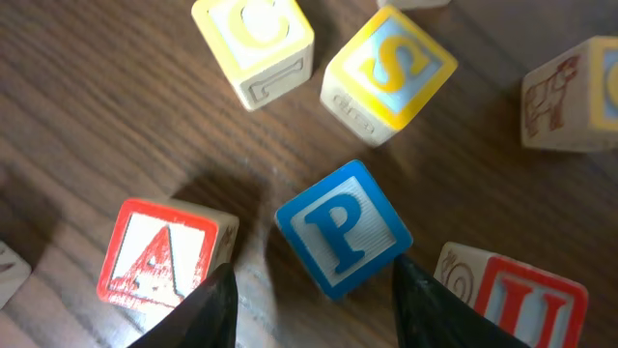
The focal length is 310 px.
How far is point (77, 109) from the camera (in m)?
0.123
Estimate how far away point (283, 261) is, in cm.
11.8
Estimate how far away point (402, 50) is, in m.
0.095
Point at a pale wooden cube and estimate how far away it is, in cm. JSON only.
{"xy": [570, 90], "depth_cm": 10.1}
